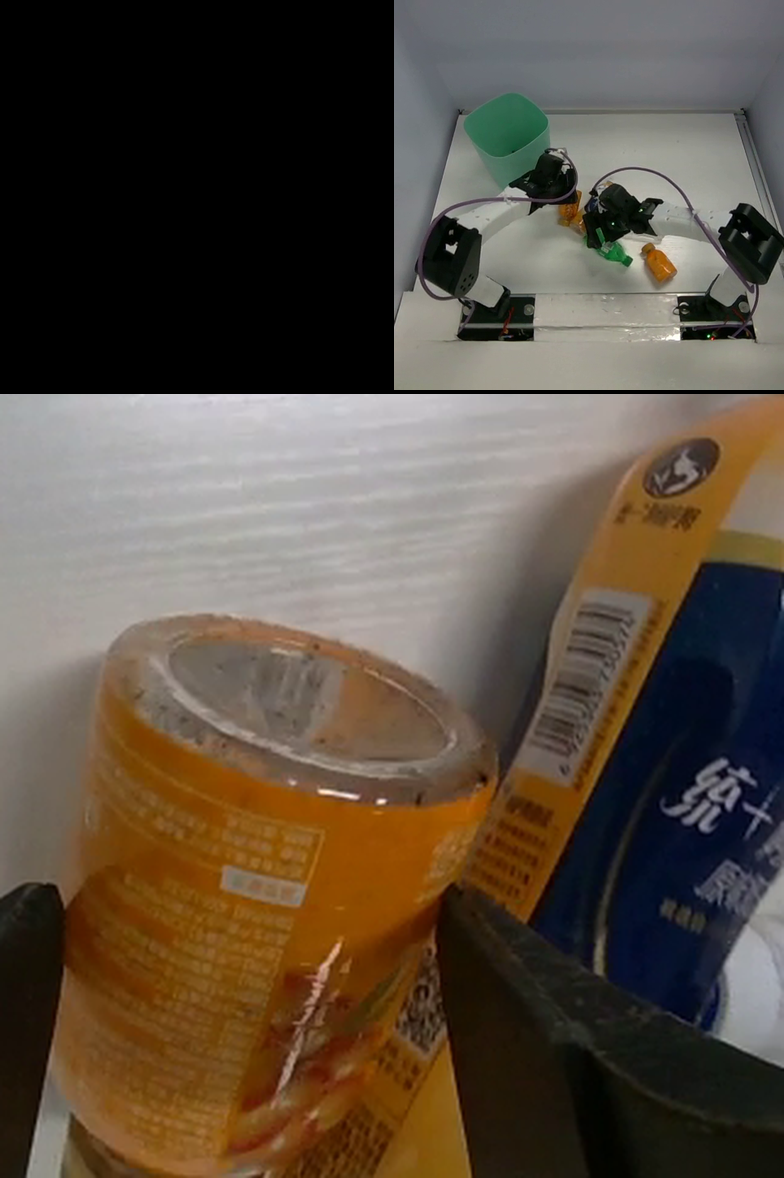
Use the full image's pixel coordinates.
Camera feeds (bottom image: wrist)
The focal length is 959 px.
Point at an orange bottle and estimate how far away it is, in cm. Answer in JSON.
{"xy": [236, 815], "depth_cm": 12.5}
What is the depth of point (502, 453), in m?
0.200
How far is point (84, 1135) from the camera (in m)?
0.162
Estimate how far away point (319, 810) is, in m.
0.124
